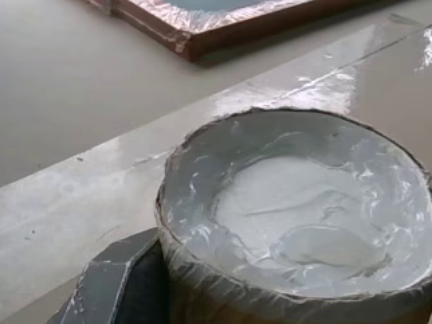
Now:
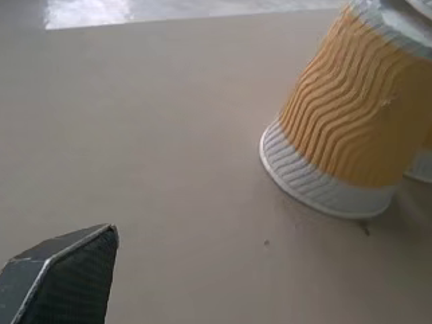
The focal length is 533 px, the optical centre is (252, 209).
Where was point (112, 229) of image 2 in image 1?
on the gripper
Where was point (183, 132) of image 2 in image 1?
out of view
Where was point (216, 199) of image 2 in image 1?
out of view
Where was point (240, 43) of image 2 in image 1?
hidden
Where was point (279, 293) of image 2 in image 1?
out of view
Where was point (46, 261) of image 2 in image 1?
on the gripper
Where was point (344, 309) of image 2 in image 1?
out of view
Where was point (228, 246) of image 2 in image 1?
out of view
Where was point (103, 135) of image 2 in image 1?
out of view
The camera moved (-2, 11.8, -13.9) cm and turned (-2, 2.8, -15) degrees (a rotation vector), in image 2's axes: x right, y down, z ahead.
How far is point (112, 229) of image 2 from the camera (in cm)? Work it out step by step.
In image 1: it moves with the camera, so can't triangulate
Depth ≈ 10.1 cm
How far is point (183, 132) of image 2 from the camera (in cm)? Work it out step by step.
In image 1: out of view, so can't triangulate
Depth ≈ 26.1 cm
